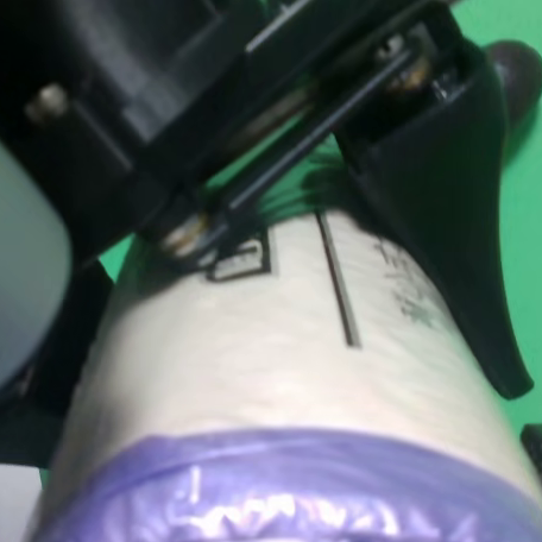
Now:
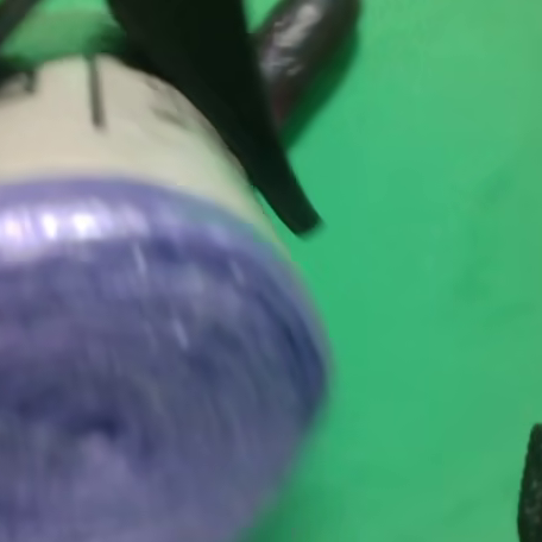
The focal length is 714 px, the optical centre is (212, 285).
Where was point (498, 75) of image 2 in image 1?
out of view
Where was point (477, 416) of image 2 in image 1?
out of view
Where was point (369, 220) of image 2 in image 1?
out of view
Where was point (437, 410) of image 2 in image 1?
out of view
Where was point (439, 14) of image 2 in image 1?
out of view
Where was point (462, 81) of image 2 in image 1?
out of view
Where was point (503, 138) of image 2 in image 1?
out of view
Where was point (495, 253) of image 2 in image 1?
out of view
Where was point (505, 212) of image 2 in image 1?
out of view
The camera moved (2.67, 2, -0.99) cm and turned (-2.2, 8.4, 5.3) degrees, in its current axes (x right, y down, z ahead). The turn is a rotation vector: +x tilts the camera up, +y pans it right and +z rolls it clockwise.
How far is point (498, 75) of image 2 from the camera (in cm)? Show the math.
Match in image 1: out of view, so can't triangulate
Depth ≈ 40.1 cm
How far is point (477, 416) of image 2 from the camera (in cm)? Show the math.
Match in image 1: out of view, so can't triangulate
Depth ≈ 38.4 cm
